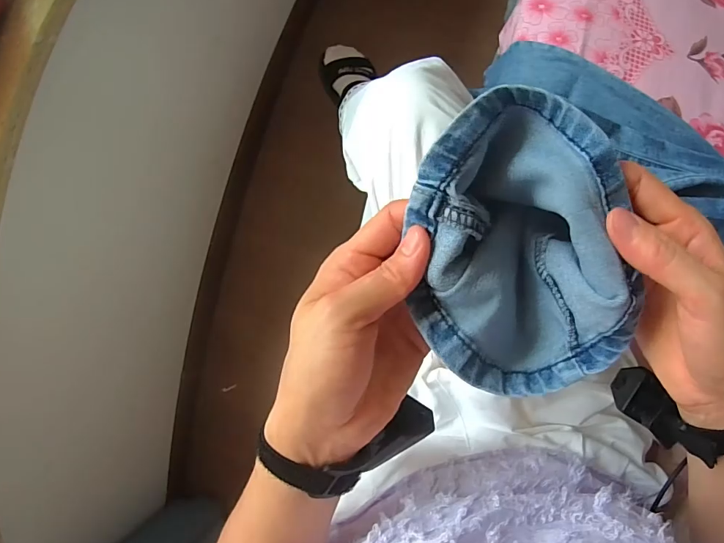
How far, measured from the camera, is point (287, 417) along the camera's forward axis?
0.222m

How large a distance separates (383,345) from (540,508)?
0.153m

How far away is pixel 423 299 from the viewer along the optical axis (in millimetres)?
237

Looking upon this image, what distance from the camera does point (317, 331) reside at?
21.1 cm

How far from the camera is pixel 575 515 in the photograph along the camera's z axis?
0.785 feet

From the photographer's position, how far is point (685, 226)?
0.587 ft

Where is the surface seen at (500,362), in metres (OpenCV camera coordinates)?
(0.079, 0.051, 0.245)

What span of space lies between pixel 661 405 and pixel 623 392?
0.030m

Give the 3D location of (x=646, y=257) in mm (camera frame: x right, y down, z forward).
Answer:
(123, -8, 169)

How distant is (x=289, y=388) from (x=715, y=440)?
23.9cm

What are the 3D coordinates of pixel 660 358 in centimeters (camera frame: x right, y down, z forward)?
(16.4, 4.6, 20.6)

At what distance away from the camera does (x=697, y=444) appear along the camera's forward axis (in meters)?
0.194

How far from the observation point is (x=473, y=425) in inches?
14.64

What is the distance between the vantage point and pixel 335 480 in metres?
0.239

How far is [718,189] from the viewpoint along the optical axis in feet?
1.240

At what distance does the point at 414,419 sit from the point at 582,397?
0.504ft
